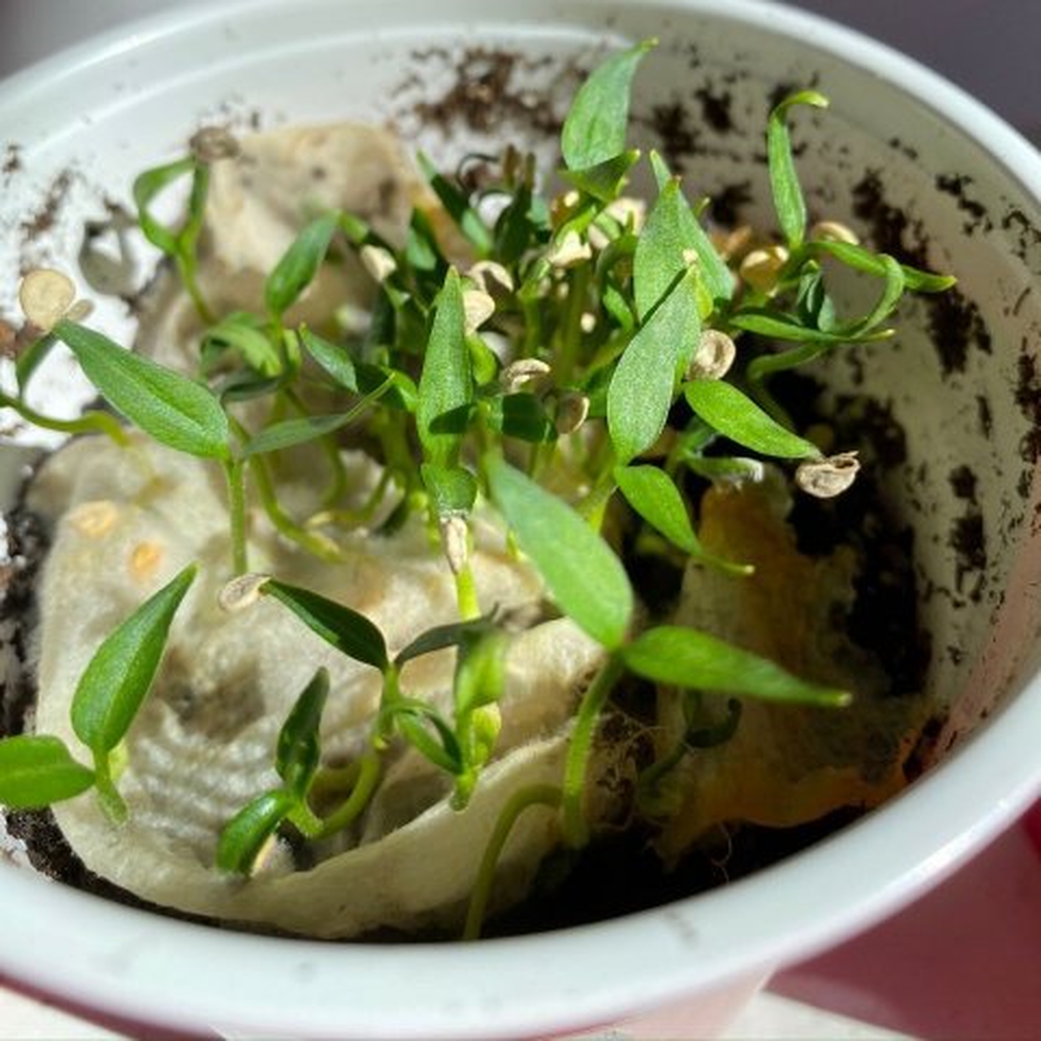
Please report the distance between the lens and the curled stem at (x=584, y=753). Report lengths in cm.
11.0
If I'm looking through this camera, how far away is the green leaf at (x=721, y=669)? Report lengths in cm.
9.5
